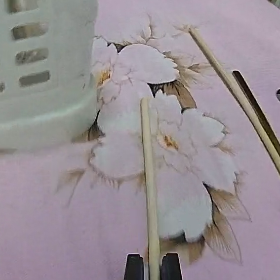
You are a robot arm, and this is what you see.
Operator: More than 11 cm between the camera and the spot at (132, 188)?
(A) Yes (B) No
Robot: (A)
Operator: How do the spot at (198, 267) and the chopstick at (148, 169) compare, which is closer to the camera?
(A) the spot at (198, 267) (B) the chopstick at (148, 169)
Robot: (A)
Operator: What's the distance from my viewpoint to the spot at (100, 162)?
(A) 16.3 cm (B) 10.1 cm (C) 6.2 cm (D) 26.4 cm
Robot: (A)
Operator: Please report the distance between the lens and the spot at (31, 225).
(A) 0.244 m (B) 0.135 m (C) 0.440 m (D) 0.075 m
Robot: (B)
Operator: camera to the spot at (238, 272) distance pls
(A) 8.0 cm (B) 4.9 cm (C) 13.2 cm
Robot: (C)
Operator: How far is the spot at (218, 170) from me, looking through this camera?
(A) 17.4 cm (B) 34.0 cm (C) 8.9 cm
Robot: (A)
